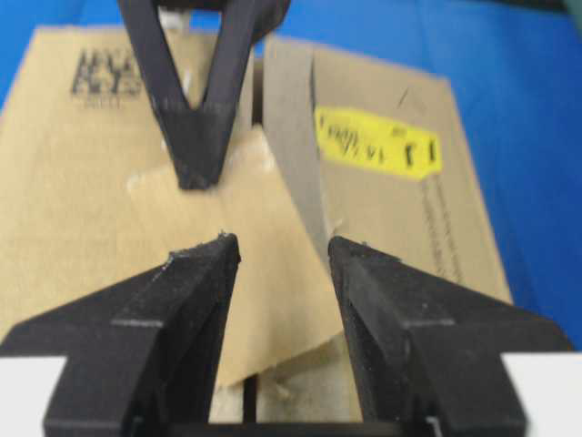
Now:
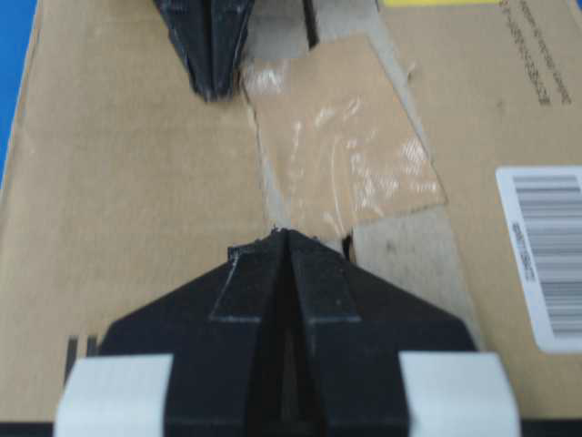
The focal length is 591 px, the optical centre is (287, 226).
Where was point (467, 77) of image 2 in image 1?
[381, 245]
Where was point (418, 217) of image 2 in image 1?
[319, 370]
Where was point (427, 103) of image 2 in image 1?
hidden
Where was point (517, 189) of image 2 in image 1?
hidden
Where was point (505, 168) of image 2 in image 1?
hidden
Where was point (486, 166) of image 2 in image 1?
hidden
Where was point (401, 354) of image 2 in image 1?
on the gripper
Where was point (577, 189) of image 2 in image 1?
hidden
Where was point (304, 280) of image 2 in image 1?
on the gripper
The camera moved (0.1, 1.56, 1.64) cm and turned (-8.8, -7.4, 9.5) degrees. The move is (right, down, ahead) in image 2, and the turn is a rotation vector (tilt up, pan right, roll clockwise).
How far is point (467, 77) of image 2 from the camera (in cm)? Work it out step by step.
Same point in image 1: (381, 245)
Lens distortion: small
With the camera's turn undone = (381, 245) rotated by (8.8, 7.4, -9.5) degrees = (457, 130)
Parallax in y = 130 − 77 = 53 px
Pixels from centre = 130 − 226 = -96 px
Depth = (focal length × move down − pixels from centre × move ahead) / parallax = (591 × 1.56 − (-96) × 1.64) / 53 = (921.96 − (-157.44)) / 53 = 1079.4 / 53 = 20.4 cm
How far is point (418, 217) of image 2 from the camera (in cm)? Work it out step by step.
Same point in image 1: (319, 370)
Lens distortion: small
With the camera's turn undone = (319, 370) rotated by (8.8, 7.4, -9.5) degrees = (410, 265)
Parallax in y = 265 − 217 = 48 px
Pixels from centre = 265 − 226 = 39 px
Depth = (focal length × move down − pixels from centre × move ahead) / parallax = (591 × 1.56 − 39 × 1.64) / 48 = (921.96 − 63.96) / 48 = 858 / 48 = 17.9 cm
